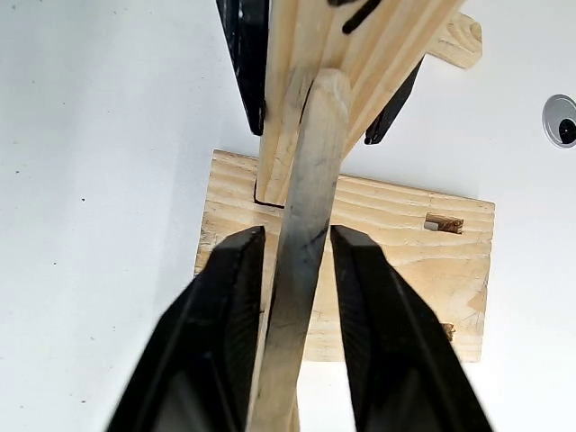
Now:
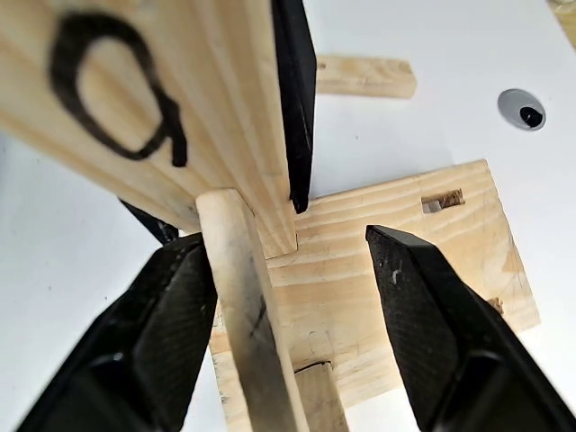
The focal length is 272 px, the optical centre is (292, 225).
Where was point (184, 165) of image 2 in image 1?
moved
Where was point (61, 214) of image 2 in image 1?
[37, 79]
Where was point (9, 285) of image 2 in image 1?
out of view
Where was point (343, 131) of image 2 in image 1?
hidden
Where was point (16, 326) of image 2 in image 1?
out of view
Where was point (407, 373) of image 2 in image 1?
on the gripper
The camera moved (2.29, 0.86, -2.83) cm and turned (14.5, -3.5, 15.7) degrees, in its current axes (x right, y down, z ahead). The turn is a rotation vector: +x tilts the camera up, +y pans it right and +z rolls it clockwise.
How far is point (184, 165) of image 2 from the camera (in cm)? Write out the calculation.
Same point in image 1: it moved, so can't triangulate
Depth by eye: about 6.6 cm
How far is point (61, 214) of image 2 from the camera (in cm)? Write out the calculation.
Same point in image 1: (37, 79)
Lens distortion: small
With the camera's turn undone = (37, 79) rotated by (-14.5, 3.5, -15.7) degrees = (64, 224)
Parallax in y = 224 - 214 = 10 px
Pixels from centre = 224 - 225 = -1 px
Depth = (focal length * move down - pixels from centre * move ahead) / parallax = (272 * 0.86 - (-1) * (-2.83)) / 10 = (233.92 - 2.83) / 10 = 231.09 / 10 = 23.1 cm
